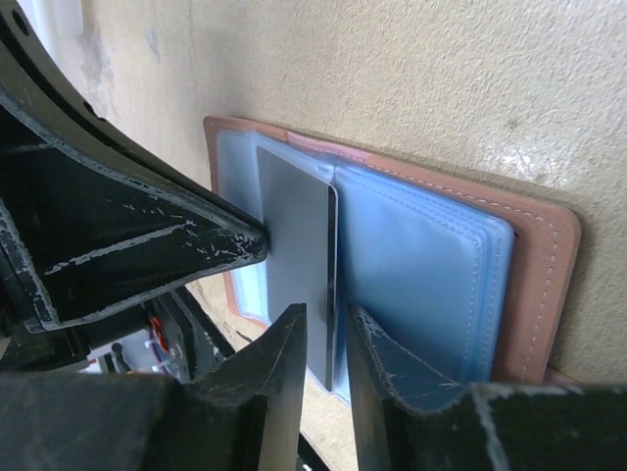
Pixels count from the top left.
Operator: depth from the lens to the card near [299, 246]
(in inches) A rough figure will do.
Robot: 6 in.
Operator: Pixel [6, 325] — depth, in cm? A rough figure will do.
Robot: 14 cm.
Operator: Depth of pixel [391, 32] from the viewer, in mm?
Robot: 105 mm.
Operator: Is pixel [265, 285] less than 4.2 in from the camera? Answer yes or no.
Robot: No.
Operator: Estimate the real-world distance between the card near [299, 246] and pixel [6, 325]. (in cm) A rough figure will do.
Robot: 10 cm.
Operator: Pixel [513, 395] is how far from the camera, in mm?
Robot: 31 mm.
